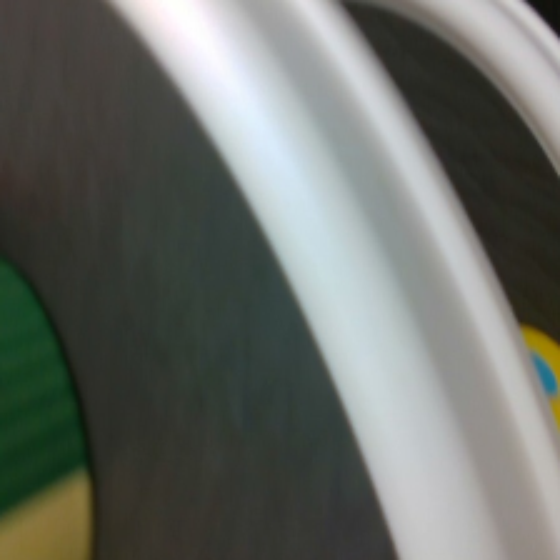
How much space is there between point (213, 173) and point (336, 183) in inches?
0.86

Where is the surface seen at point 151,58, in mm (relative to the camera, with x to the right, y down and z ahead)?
(-22, -24, 100)

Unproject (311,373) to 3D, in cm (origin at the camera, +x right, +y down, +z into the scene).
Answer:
(0.3, 0.9, 8.8)

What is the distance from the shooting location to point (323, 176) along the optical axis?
8.4 centimetres

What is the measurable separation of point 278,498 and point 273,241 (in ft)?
0.09

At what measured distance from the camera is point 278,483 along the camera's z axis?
0.10 meters

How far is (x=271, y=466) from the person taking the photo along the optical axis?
96mm

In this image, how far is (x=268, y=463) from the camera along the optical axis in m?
0.10

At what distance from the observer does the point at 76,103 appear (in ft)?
0.37

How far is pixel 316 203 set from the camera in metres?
0.08

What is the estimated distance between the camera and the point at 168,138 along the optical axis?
0.329 feet

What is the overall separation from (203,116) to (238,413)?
0.104ft

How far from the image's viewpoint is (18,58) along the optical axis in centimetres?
12.2

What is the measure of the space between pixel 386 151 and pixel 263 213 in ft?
0.06

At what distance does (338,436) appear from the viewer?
8.7 cm

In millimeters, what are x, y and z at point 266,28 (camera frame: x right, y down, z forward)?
(-3, -24, 88)

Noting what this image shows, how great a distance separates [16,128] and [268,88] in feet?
0.21

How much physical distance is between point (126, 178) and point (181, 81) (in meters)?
0.02
